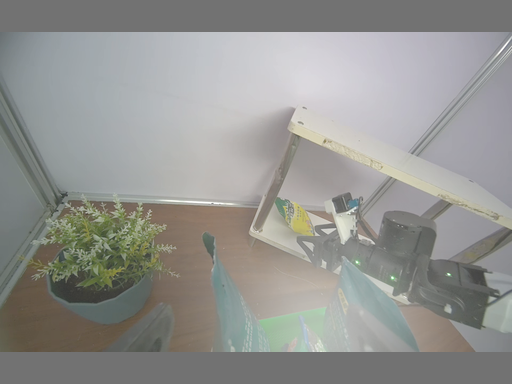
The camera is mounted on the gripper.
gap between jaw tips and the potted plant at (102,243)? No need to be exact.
It's 26 cm.
